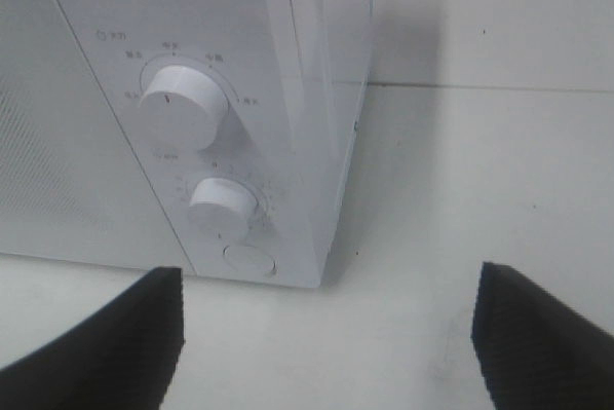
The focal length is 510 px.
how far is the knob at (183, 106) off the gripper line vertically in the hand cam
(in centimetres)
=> 1.4 centimetres up
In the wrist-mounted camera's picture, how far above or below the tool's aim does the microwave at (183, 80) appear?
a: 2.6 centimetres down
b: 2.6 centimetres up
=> b: 2.6 centimetres up
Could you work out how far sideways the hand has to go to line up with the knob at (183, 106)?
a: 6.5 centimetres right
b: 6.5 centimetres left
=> b: 6.5 centimetres left
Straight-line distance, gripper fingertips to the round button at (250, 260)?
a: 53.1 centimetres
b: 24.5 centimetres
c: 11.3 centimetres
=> b: 24.5 centimetres
